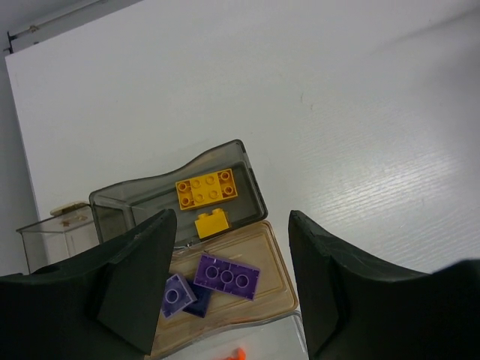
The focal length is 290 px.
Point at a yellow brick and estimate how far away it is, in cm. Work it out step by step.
Location: (215, 223)
Endpoints: (196, 228), (226, 217)
Span in the image = √((226 − 196)² + (228 − 217)²) = 32 px
Real span ≈ 3.2 cm
Depth = focal length × real span / span in the image = 290 × 3.2 / 32 = 29.0 cm
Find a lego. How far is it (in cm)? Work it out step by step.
Location: (214, 187)
Endpoints: (178, 197), (234, 183)
Span in the image = √((234 − 178)² + (197 − 183)²) = 58 px
Real span ≈ 6.3 cm
Depth = focal length × real span / span in the image = 290 × 6.3 / 58 = 31.5 cm
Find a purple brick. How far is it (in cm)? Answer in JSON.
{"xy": [178, 296], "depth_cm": 28.3}
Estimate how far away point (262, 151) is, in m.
0.340
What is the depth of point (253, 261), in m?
0.319
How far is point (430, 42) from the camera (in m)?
0.340
